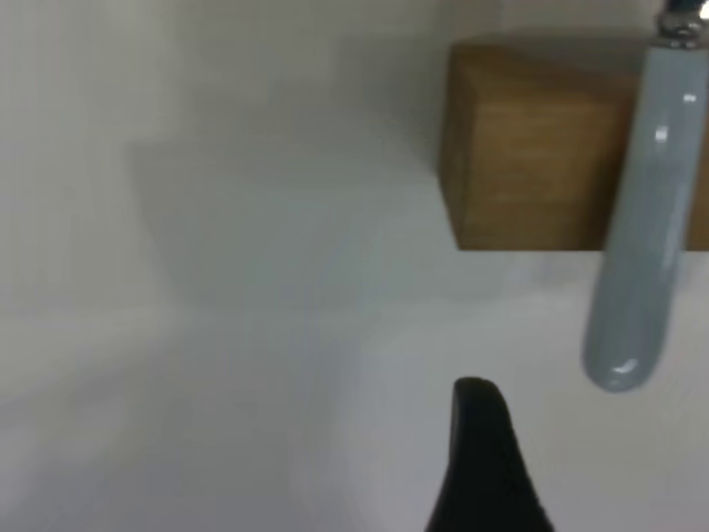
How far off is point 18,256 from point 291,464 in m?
0.097

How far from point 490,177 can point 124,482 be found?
15.3 cm

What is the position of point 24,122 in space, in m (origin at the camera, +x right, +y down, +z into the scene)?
(-0.069, -0.031, 0.141)

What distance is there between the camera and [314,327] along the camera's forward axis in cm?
17.5

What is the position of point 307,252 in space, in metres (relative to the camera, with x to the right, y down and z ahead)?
(-0.013, -0.005, 0.161)

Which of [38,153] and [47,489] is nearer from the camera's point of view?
[38,153]

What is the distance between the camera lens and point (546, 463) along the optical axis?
0.208 meters

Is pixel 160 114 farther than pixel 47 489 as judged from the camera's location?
No

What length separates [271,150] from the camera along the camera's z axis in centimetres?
14.6

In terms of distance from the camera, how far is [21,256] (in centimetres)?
16.0

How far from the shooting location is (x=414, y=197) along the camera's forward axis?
0.505 ft

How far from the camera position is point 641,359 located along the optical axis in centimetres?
11.4

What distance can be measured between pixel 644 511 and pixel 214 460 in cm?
13.9

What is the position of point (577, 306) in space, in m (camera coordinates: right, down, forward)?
(0.055, 0.008, 0.174)

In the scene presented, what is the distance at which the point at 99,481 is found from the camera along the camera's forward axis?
0.678 ft

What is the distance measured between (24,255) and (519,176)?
11.4cm

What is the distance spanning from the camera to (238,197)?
0.153 meters

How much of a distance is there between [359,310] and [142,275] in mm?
54

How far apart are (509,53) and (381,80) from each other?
2.5 cm

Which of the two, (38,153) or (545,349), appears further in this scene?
(545,349)

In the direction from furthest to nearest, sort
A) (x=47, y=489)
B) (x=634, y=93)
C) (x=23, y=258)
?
(x=47, y=489) → (x=23, y=258) → (x=634, y=93)

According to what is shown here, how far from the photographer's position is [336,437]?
199 mm

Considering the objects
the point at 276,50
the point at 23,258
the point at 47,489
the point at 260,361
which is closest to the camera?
the point at 276,50
